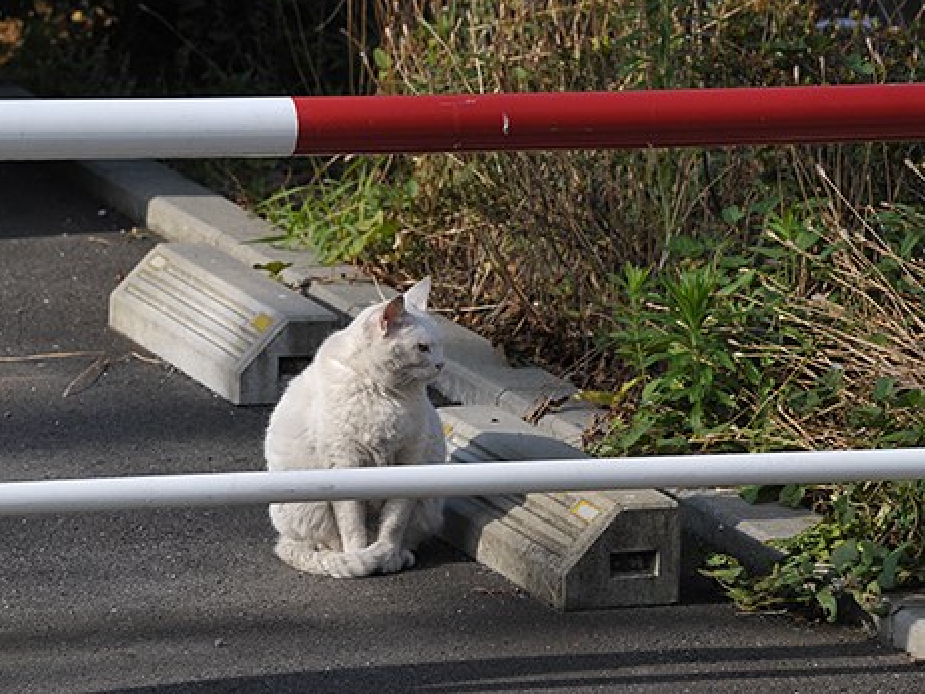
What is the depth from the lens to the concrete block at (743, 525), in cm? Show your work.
Edge pixels: (669, 492), (806, 529)
Actual size across the view ≈ 32.0 cm
Size in pixels = √((806 - 669)² + (529 - 492)²) = 142 px
Focal length ≈ 3960 px
Distance from the camera = focal length × actual size / size in pixels = 3960 × 32.0 / 142 = 892.4 cm
